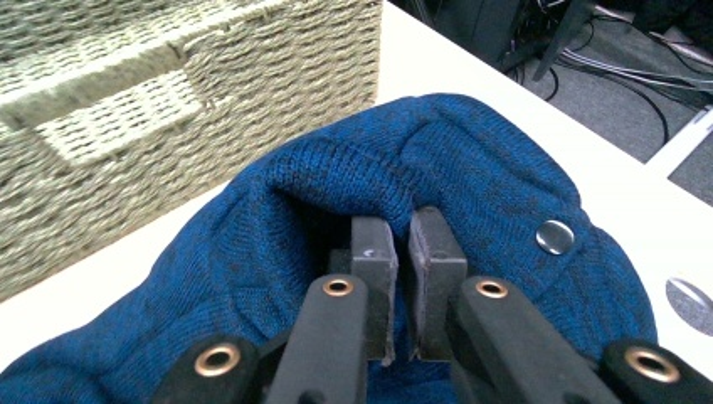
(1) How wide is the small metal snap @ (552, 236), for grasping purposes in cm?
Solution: Probably around 1.0 cm.
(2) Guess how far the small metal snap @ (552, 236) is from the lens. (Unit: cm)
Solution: About 11.0 cm from the camera.
